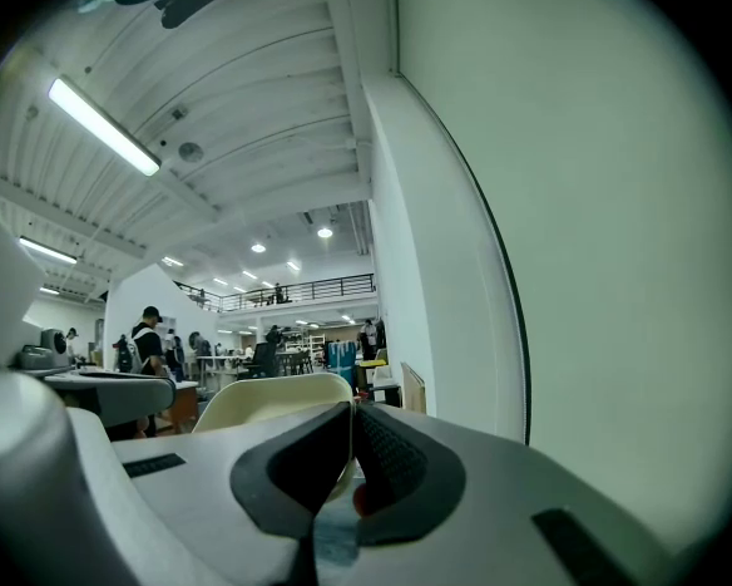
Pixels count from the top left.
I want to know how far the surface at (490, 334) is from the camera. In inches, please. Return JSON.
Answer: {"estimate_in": 15.5}
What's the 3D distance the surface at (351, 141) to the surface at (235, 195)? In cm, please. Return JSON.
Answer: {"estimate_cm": 151.8}
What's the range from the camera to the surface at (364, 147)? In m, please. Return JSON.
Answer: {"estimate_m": 1.497}
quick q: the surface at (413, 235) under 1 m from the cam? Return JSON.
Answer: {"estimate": true}
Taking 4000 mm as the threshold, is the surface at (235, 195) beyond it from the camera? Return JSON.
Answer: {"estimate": false}
